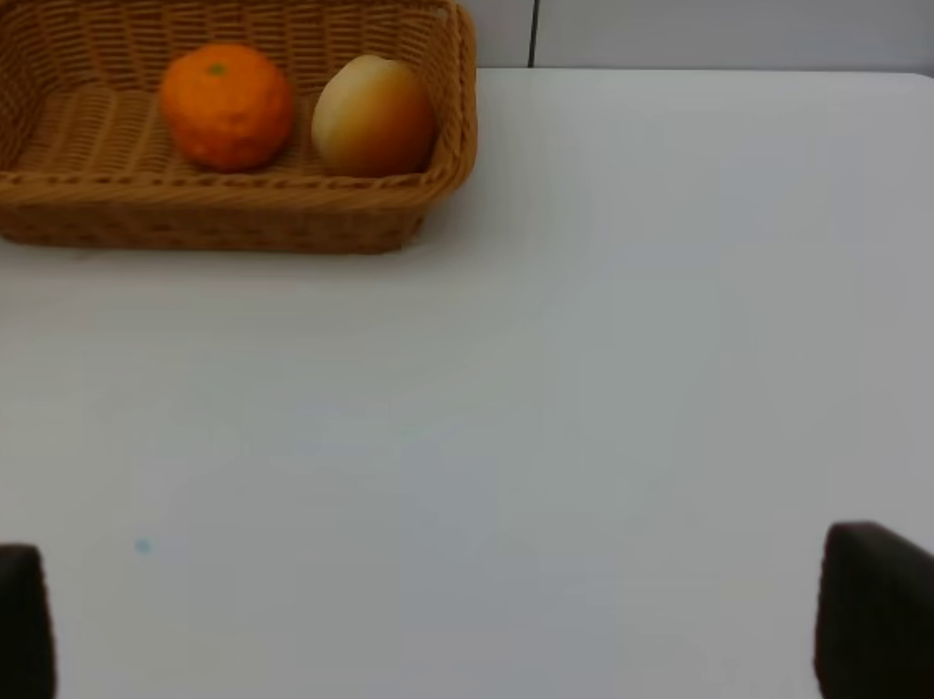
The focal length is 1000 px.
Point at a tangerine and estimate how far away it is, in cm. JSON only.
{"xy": [225, 97], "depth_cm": 55.7}
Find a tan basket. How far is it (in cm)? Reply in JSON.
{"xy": [37, 130], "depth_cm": 62.7}
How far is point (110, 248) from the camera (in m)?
0.563
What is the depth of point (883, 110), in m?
0.650
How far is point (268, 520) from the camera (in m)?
0.439
